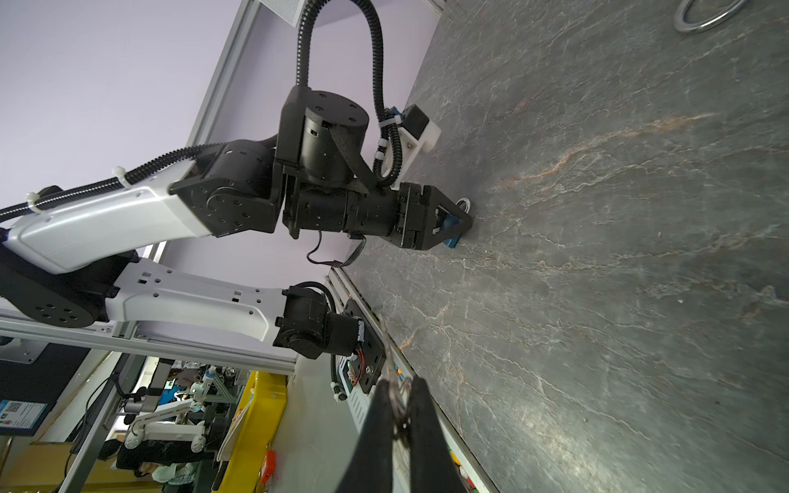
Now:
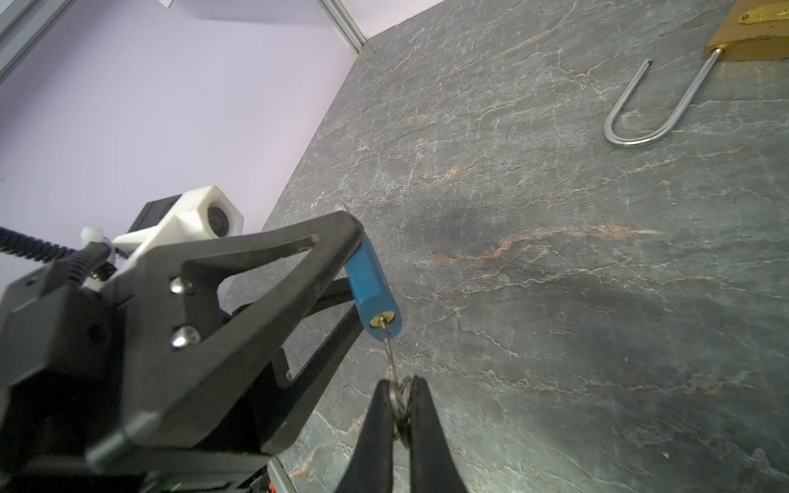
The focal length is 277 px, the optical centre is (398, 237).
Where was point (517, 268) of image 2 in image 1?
[572, 177]
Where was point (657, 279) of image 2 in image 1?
[703, 159]
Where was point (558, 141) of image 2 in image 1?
[625, 46]
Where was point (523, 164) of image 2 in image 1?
[587, 79]
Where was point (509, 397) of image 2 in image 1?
[554, 278]
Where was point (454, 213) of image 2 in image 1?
[521, 141]
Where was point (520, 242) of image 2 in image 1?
[577, 153]
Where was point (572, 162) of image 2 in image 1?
[636, 64]
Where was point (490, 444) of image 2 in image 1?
[537, 312]
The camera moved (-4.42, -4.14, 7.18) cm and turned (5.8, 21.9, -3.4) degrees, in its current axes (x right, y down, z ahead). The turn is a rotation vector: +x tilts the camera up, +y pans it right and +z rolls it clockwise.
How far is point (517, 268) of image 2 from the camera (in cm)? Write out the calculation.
In image 1: (572, 177)
Lens distortion: small
Corrected for the turn = (572, 177) rotated by (-5.8, -21.9, 3.4) degrees = (449, 218)
Shift in x = 449 − 517 = -68 px
Pixels from centre = 449 − 398 = 51 px
Depth = (focal length × move right − pixels from centre × move ahead) ÷ shift = (277 × (-4.42) − 51 × 7.18) ÷ (-68) = (-1224.34 − 366.18) ÷ (-68) = -1590.52 ÷ (-68) = 23.4 cm
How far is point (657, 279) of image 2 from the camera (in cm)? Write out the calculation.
In image 1: (703, 159)
Lens distortion: small
Corrected for the turn = (703, 159) rotated by (-5.8, -21.9, 3.4) degrees = (532, 215)
Shift in x = 532 − 657 = -125 px
Pixels from centre = 532 − 398 = 134 px
Depth = (focal length × move right − pixels from centre × move ahead) ÷ shift = (277 × (-4.42) − 134 × 7.18) ÷ (-125) = (-1224.34 − 962.12) ÷ (-125) = -2186.46 ÷ (-125) = 17.5 cm
